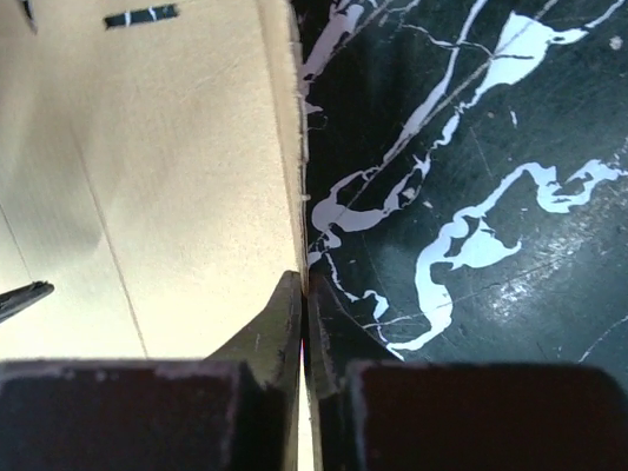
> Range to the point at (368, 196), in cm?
15.6 centimeters
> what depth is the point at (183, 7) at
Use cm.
14.3 centimeters
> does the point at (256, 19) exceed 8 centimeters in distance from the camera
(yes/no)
yes
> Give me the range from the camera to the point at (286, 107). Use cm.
14.9 centimeters
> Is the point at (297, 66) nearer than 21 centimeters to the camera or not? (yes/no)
yes
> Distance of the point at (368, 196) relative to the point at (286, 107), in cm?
4.0 centimeters
